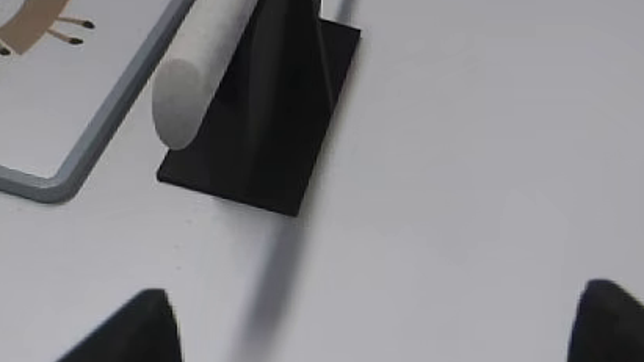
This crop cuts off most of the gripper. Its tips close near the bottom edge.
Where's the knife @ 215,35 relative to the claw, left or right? left
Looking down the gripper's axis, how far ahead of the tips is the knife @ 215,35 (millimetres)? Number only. 181
